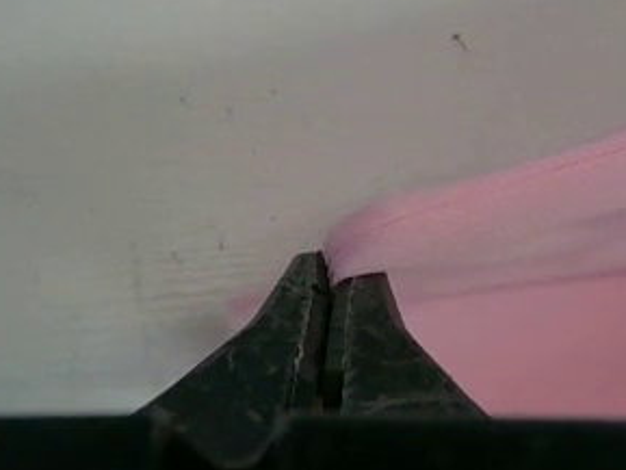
Question: Estimate the camera's range to the spot at pixel x=373, y=358.
[A] 5.8 inches
[B] 2.6 inches
[C] 3.9 inches
Answer: C

Question: Estimate how far from the lens the spot at pixel x=9, y=312 is.
[A] 5.5 inches
[B] 8.2 inches
[C] 12.3 inches
Answer: C

Question: What depth does the camera see the spot at pixel x=390, y=109 at?
[A] 21.8 inches
[B] 9.2 inches
[C] 14.2 inches
Answer: C

Question: distance camera the spot at pixel x=310, y=451
[A] 1.5 inches
[B] 0.5 inches
[C] 2.7 inches
[D] 0.9 inches
Answer: A

Question: What distance separates the spot at pixel x=293, y=35 from the camera?
[A] 4.7 inches
[B] 8.1 inches
[C] 2.7 inches
[D] 14.0 inches
Answer: D

Question: Compute the depth of the spot at pixel x=170, y=109 in camera coordinates.
[A] 60.2 inches
[B] 36.4 inches
[C] 22.0 inches
[D] 13.3 inches
Answer: D

